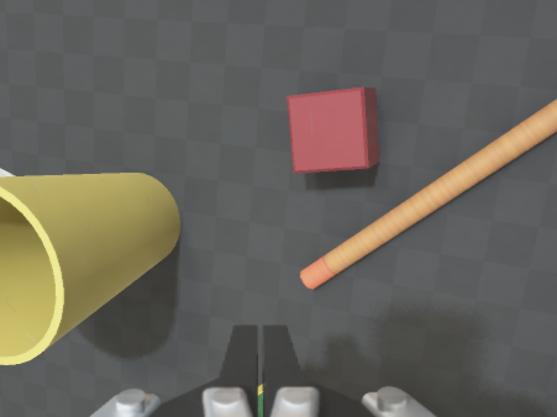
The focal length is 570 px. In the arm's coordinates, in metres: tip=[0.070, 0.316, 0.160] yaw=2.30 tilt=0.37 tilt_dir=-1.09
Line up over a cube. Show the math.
Cube: at (334, 130)
Going straight down, the gripper lands at: (365, 230)
Gap right in the picture ≈ -0.009 m
Gap up in the picture ≈ 0.042 m
Picture right, in the arm's axes = (cos(yaw), sin(yaw)) = (cos(2.30), sin(2.30)) = (-0.666, 0.746)
Picture up, in the arm's axes = (-sin(yaw), cos(yaw)) = (-0.746, -0.666)
Move = gap right × picture right + gap up × picture up = -0.009 × (-0.666, 0.746) + 0.042 × (-0.746, -0.666) = (-0.025, -0.035) m
Target = tip + move = (0.070, 0.316) + (-0.025, -0.035) = (0.045, 0.281) m
Distance to move = √((-0.025)² + (-0.035)²) = 0.043 m
Lined up before the move (within 0.02 m)? 0.043 ≥ 0.02, so no
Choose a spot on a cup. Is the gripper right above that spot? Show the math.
Cup: at (9, 265)
Going straight down, the gripper lands at: (365, 230)
Gap right in the picture ≈ -0.140 m
Gap up in the picture ≈ -0.013 m
Picture right, in the arm's axes = (cos(yaw), sin(yaw)) = (cos(2.30), sin(2.30)) = (-0.666, 0.746)
Picture up, in the arm's axes = (-sin(yaw), cos(yaw)) = (-0.746, -0.666)
Move = gap right × picture right + gap up × picture up = -0.140 × (-0.666, 0.746) + (-0.013) × (-0.746, -0.666) = (0.103, -0.096) m
Target = tip + move = (0.070, 0.316) + (0.103, -0.096) = (0.173, 0.220) m
Distance to move = √(0.103² + (-0.096)²) = 0.141 m
Lined up (within 0.02 m)? 0.141 ≥ 0.02, so no
